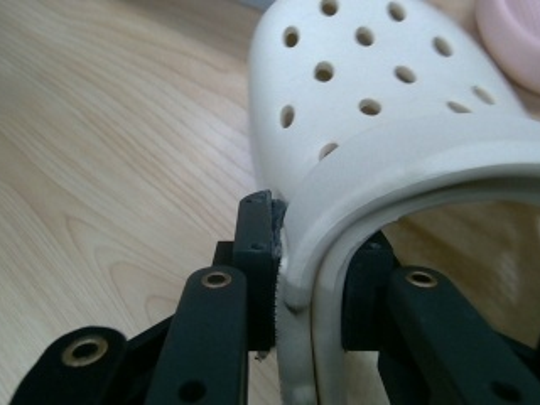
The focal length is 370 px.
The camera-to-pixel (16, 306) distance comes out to 198mm.
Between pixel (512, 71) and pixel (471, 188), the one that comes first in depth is pixel (471, 188).
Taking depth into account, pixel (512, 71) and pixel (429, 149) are 140mm apart.
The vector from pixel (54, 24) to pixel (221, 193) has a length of 221mm.
